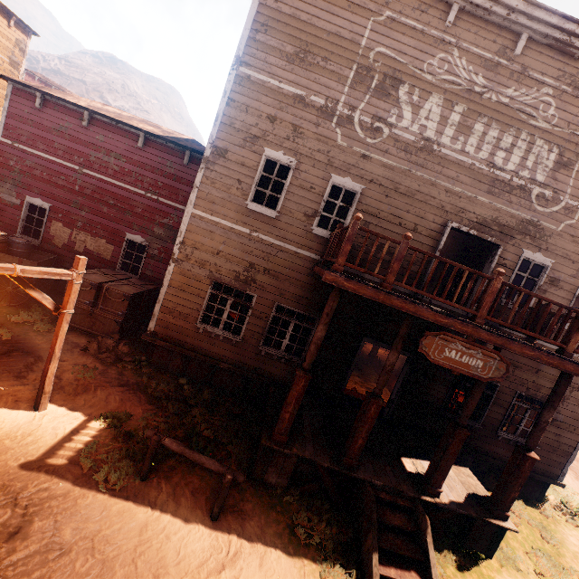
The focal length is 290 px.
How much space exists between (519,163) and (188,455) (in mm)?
10970

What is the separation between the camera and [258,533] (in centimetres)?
521

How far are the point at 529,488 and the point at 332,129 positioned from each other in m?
13.1

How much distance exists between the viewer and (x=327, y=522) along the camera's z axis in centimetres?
589

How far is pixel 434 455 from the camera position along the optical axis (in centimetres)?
656

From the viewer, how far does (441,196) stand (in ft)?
27.1

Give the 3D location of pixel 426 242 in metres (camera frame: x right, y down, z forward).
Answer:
(3.99, -1.36, 8.43)

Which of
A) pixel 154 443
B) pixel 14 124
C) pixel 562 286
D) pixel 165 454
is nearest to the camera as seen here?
pixel 154 443

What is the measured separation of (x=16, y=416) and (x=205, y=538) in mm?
4405

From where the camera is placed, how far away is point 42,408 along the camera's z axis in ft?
19.8

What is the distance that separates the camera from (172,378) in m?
8.92

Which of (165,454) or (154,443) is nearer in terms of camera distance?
(154,443)

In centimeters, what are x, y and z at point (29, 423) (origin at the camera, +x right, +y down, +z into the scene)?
(-510, 264, 568)

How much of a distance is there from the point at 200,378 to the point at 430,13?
12.1 m

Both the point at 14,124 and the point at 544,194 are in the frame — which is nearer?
the point at 544,194

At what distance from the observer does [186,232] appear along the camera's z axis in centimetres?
842

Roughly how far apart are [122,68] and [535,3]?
332 ft

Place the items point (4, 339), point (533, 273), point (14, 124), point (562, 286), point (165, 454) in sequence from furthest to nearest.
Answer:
point (533, 273) > point (14, 124) > point (562, 286) > point (4, 339) > point (165, 454)

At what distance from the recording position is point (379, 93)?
7918mm

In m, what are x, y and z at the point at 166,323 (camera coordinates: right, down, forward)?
(-3.75, 1.03, 8.78)

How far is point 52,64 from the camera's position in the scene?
69.6m

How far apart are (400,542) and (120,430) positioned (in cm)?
612

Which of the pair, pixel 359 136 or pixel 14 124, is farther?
pixel 14 124
